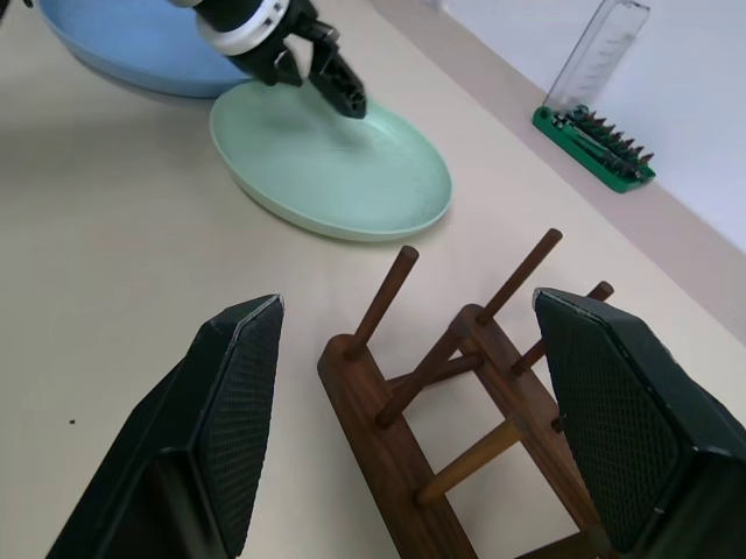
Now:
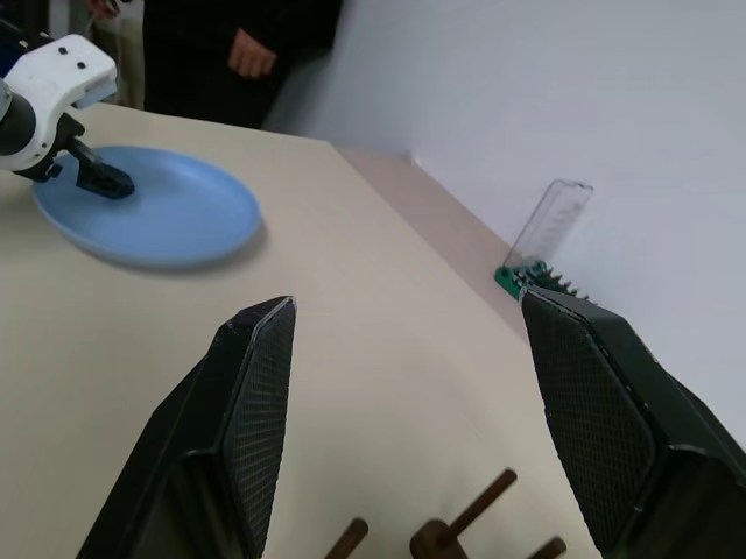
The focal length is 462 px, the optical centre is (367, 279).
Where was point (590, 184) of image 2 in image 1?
[646, 5]
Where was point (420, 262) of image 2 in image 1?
[452, 102]
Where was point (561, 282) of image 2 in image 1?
[605, 124]
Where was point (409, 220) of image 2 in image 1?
[440, 63]
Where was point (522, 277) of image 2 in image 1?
[563, 120]
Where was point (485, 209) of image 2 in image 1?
[522, 54]
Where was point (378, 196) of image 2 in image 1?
[405, 39]
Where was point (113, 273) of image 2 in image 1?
[135, 89]
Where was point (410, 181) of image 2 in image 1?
[440, 27]
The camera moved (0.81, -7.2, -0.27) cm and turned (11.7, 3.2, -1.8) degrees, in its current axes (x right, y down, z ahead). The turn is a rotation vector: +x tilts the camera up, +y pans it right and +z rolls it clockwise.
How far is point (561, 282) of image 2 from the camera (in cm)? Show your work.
Match in image 1: (605, 124)
Lens distortion: small
Without the rotation = (605, 124) rotated by (-11.7, -3.2, 1.8) degrees = (567, 233)
Shift in y = 233 − 282 = -49 px
Pixels from centre = 233 − 279 = -46 px
Depth = (focal length × move down − pixels from centre × move ahead) / shift = (462 × (-7.2) − (-46) × (-0.27)) / (-49) = (-3326.4 − 12.42) / (-49) = -3338.82 / (-49) = 68.1 cm
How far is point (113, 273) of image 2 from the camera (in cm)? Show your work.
Match in image 1: (135, 89)
Lens distortion: small
Without the rotation = (135, 89) rotated by (-11.7, -3.2, 1.8) degrees = (122, 181)
Shift in y = 181 − 273 = -92 px
Pixels from centre = 181 − 279 = -98 px
Depth = (focal length × move down − pixels from centre × move ahead) / shift = (462 × (-7.2) − (-98) × (-0.27)) / (-92) = (-3326.4 − 26.46) / (-92) = -3352.86 / (-92) = 36.4 cm
